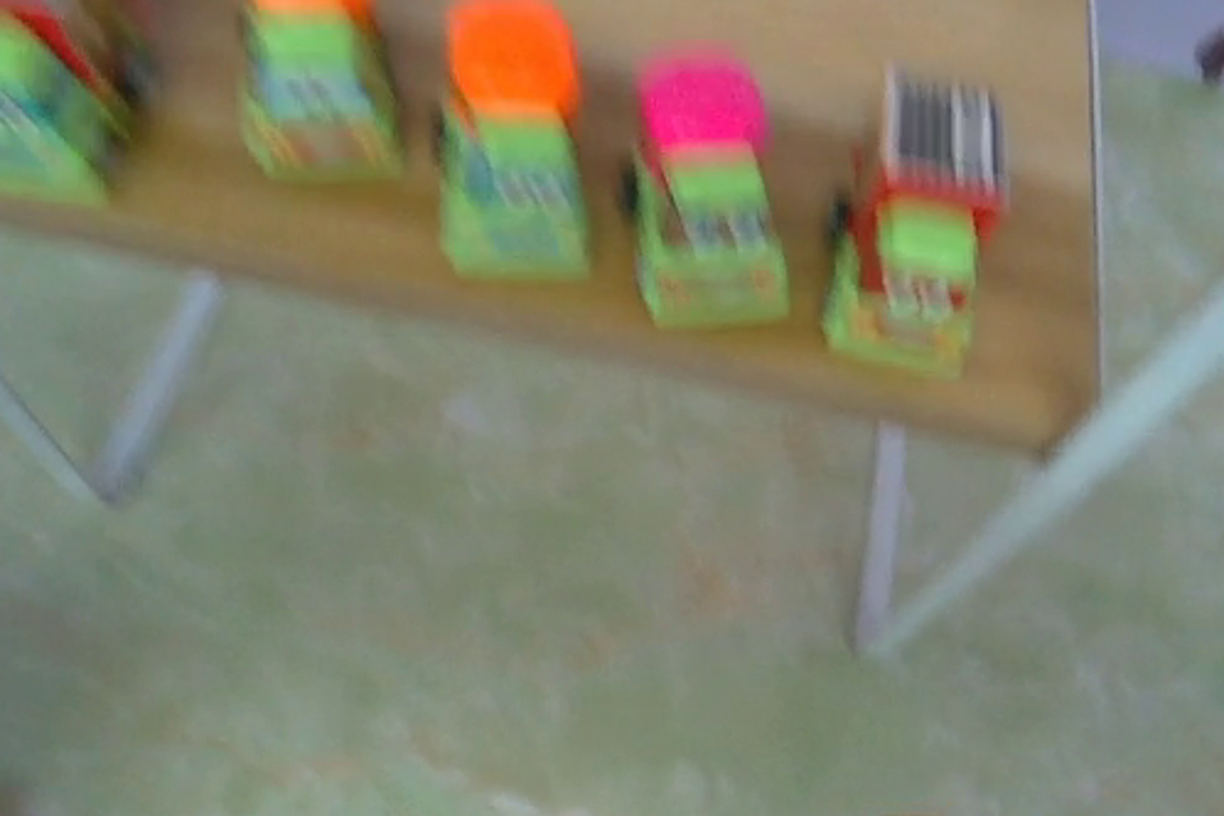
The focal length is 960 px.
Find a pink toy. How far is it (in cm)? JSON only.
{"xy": [701, 99], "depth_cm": 19.4}
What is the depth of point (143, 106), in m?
0.214
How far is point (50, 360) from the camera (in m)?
0.361
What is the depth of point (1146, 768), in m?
0.348
